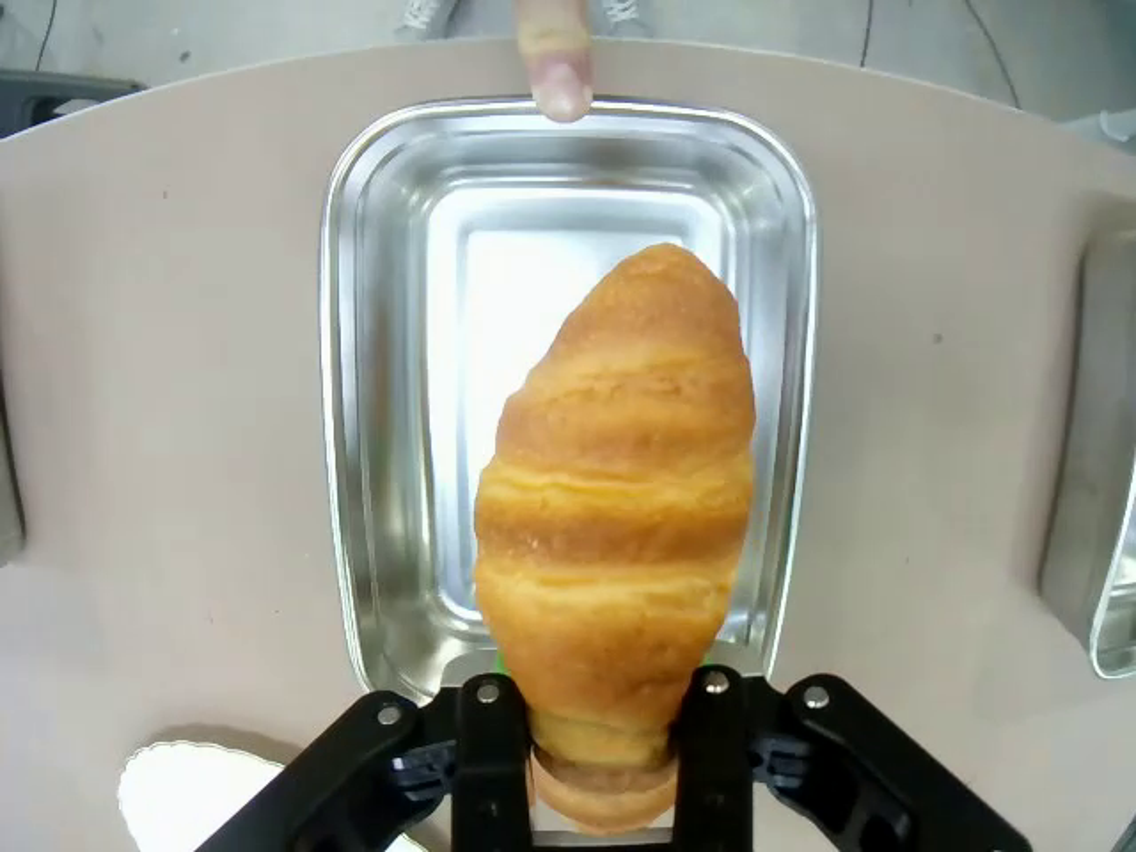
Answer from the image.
Input: Check which of the bread and the pan is farther from the camera.
Output: pan
Input: Judging by the image, how wide do you think the bread is? Measure in millimeters. Leave out the unit.
Output: 49
Input: How far apart, point to point, are the pan seen at x=357, y=409 and the bread seen at x=616, y=515? Measure in millimeters. Leave out the unit.
Output: 97
